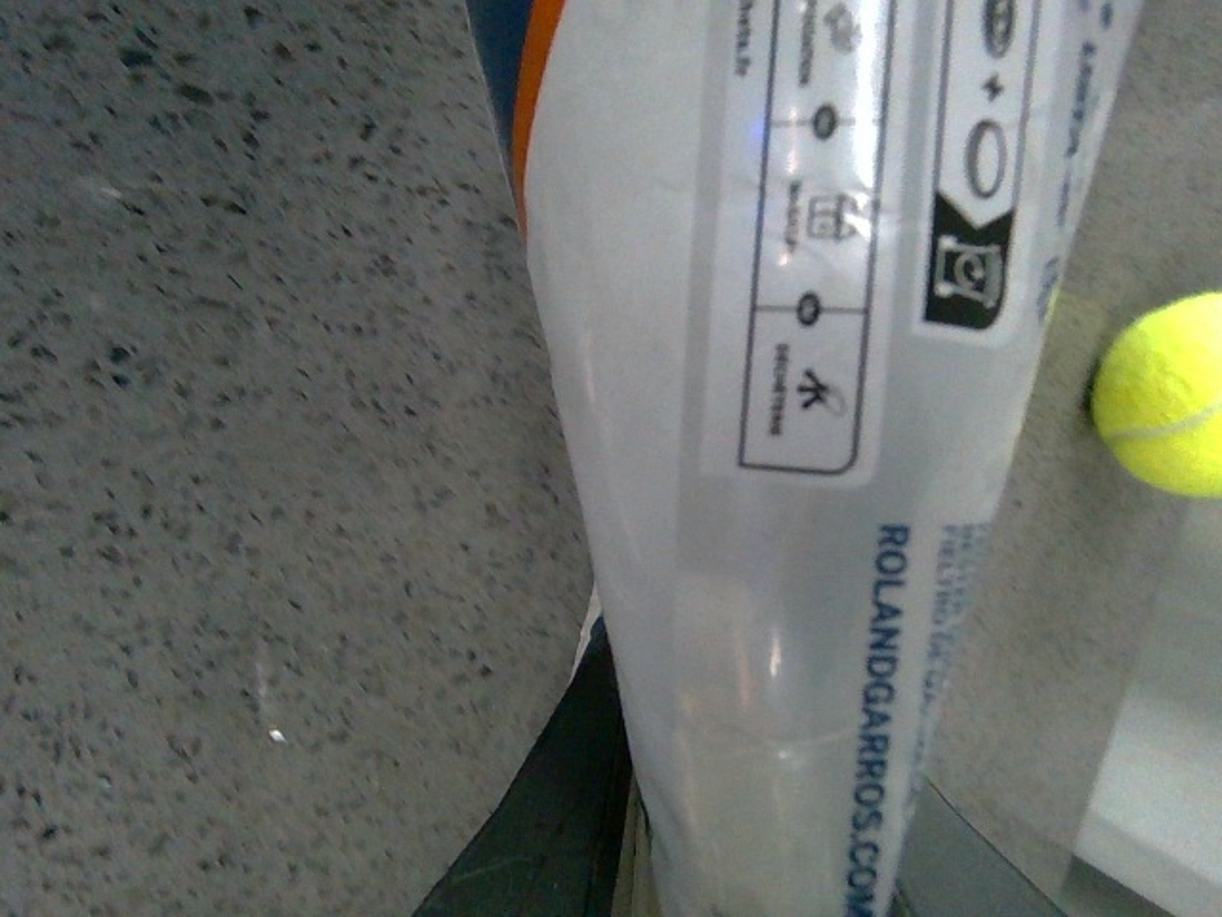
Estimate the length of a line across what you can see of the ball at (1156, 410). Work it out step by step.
Real size ~ 5.8 cm
Edge pixels: (1156, 312), (1156, 486)
Apparent size = 486 - 312 = 174 px
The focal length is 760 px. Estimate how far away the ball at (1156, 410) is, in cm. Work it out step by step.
Distance from the camera = focal length * real size / apparent size = 760 * 5.8 / 174 = 25.3 cm
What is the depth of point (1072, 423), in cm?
27.6
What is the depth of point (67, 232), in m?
0.106
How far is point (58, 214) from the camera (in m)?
0.105
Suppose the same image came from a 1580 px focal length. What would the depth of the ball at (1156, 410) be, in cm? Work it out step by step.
Distance from the camera = focal length * real size / apparent size = 1580 * 5.8 / 174 = 52.7 cm
